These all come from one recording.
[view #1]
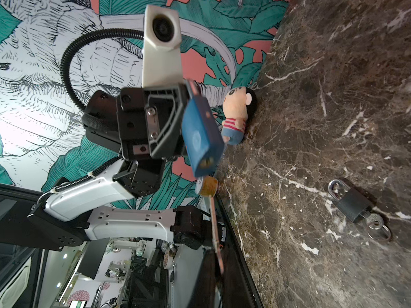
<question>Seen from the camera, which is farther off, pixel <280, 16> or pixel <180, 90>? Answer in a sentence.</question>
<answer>Between pixel <180, 90> and pixel <280, 16>, the one that lies farther from the camera is pixel <280, 16>.</answer>
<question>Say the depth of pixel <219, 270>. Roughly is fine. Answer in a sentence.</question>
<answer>Seen from the camera, pixel <219, 270> lies at a depth of 3 inches.</answer>
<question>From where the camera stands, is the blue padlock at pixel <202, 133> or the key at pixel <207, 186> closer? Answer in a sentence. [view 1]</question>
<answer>Of the blue padlock at pixel <202, 133> and the key at pixel <207, 186>, the camera is closer to the blue padlock.</answer>
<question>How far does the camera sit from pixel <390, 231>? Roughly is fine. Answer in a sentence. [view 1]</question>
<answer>The camera sees pixel <390, 231> at a depth of 7 inches.</answer>
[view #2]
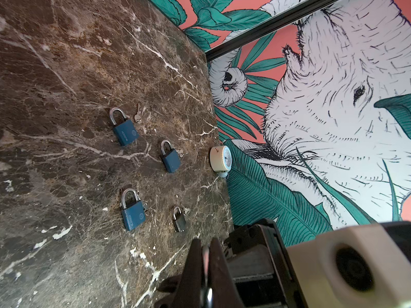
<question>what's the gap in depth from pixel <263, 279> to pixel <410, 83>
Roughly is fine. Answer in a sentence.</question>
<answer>Pixel <410, 83> is farther from the camera than pixel <263, 279> by 15 inches.</answer>
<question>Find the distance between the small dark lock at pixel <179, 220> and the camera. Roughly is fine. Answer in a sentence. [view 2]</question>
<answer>The depth of the small dark lock at pixel <179, 220> is 16 inches.</answer>
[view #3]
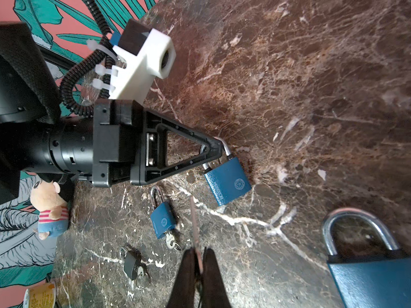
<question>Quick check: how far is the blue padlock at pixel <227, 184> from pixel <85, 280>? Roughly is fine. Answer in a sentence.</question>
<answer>The distance separating the blue padlock at pixel <227, 184> and pixel <85, 280> is roughly 18 inches.</answer>
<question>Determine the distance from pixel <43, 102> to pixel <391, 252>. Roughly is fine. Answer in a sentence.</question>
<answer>As the crow flies, pixel <43, 102> to pixel <391, 252> is 10 inches.</answer>
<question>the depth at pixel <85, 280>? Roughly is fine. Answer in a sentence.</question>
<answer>Along the camera's viewing axis, pixel <85, 280> is 15 inches out.</answer>
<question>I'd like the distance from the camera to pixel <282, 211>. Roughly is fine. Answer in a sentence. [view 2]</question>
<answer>Relative to the camera, pixel <282, 211> sits at a depth of 27 inches.</answer>
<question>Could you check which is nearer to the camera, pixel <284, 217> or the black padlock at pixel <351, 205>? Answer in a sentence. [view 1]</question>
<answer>Of pixel <284, 217> and the black padlock at pixel <351, 205>, the shallower in depth is the black padlock at pixel <351, 205>.</answer>
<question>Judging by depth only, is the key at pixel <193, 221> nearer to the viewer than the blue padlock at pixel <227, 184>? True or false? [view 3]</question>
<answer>false</answer>
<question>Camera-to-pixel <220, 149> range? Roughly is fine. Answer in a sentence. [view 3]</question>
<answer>Relative to the camera, pixel <220, 149> sits at a depth of 7 inches.</answer>
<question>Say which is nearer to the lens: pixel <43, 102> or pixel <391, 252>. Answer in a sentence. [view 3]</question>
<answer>Looking at pixel <43, 102> and pixel <391, 252>, the camera sits closer to pixel <391, 252>.</answer>
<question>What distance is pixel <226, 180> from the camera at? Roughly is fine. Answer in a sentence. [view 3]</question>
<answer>Relative to the camera, pixel <226, 180> sits at a depth of 7 inches.</answer>
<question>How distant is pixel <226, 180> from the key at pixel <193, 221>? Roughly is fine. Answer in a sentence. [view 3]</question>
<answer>The distance of the key at pixel <193, 221> from pixel <226, 180> is about 3 inches.</answer>
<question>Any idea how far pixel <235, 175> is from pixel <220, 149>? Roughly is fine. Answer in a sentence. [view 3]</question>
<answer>The 3D distance between pixel <235, 175> and pixel <220, 149> comes to 1 inch.</answer>
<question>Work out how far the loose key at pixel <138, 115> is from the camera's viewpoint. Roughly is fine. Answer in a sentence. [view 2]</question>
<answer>The loose key at pixel <138, 115> appears at a camera distance of 14 inches.</answer>
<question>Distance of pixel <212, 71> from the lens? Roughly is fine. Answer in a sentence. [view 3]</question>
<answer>Pixel <212, 71> is at a depth of 9 inches.</answer>
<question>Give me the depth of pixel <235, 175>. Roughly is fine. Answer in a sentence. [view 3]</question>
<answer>Seen from the camera, pixel <235, 175> lies at a depth of 7 inches.</answer>
